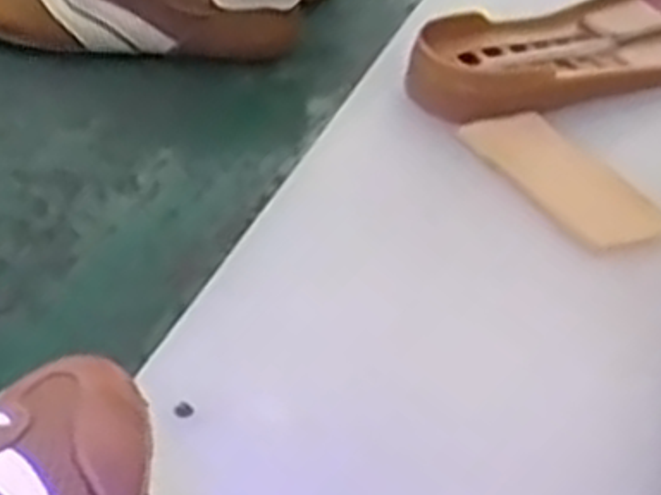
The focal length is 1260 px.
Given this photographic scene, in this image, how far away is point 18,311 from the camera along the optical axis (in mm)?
689

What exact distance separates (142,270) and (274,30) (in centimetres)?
24.7

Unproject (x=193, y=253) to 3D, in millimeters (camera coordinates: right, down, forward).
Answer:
(-80, 4, 735)

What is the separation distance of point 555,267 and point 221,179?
22.9 centimetres

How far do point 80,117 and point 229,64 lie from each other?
11.9 centimetres

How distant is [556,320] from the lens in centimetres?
61.8

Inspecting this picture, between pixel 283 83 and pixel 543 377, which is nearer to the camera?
pixel 543 377

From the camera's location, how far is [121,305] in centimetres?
70.1

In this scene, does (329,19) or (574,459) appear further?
(329,19)

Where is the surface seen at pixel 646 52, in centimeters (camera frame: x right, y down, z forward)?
(20.5, -12.7, 83.9)

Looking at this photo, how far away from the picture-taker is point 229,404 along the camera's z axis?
56.6cm

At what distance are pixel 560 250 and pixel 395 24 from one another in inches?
12.64

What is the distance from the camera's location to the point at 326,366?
0.59 meters

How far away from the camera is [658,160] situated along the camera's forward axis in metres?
0.77

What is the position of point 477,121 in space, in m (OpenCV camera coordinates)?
(0.088, -0.076, 0.764)

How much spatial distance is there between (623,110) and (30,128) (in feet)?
1.25

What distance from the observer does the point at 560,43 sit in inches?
32.90

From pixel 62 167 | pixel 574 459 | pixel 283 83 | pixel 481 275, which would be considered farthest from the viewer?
pixel 283 83

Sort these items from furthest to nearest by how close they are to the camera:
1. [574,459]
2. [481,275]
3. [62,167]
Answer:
[62,167] > [481,275] > [574,459]

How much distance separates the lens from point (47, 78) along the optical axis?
2.892 feet

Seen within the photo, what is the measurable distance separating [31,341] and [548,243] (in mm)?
283

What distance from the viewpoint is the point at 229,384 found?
57.4cm

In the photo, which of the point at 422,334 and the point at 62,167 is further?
the point at 62,167
